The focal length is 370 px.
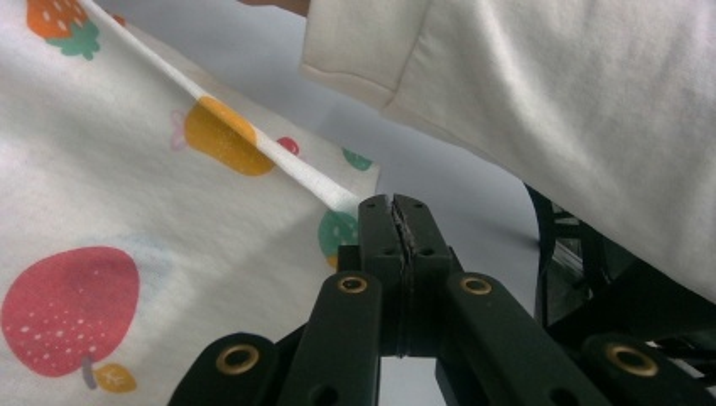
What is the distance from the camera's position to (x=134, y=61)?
0.183 metres

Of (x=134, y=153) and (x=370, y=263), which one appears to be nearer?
(x=370, y=263)

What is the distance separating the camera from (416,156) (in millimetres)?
256

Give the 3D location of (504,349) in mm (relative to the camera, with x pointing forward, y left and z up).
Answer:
(56, -22, -22)

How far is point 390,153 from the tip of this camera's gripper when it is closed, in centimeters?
13.9

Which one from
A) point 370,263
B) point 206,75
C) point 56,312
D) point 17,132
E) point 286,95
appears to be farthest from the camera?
point 286,95

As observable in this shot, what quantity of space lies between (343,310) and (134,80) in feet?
0.585

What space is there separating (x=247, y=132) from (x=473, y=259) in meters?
0.154

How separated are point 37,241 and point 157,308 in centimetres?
4.9

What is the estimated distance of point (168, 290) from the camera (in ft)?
0.483

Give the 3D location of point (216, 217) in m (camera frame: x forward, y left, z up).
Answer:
(0.170, 0.066, -0.007)

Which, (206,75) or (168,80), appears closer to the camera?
(168,80)

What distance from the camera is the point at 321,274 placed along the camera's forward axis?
6.94 inches

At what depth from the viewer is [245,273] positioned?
0.541ft

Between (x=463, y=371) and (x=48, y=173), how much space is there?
0.173m

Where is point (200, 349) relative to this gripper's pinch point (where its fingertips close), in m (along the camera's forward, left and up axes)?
(0.028, 0.071, -0.049)

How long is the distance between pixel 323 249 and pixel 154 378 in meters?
0.084

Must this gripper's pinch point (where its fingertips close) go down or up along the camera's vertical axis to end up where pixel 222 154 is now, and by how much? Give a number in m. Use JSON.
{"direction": "up", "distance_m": 0.032}

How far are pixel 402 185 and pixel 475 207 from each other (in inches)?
2.30

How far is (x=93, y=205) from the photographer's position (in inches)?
5.93

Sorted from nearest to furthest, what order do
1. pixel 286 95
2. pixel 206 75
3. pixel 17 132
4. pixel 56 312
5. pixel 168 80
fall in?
pixel 56 312 → pixel 17 132 → pixel 168 80 → pixel 206 75 → pixel 286 95

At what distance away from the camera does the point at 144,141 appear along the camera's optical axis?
17.1 cm

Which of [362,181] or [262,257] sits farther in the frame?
[362,181]

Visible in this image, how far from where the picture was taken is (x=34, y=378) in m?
0.119

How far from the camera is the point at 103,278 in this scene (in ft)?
0.455

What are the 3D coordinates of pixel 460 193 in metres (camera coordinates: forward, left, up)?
(0.256, -0.071, 0.007)

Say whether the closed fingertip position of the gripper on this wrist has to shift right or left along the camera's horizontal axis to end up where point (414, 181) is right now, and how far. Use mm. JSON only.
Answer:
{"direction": "right", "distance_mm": 28}
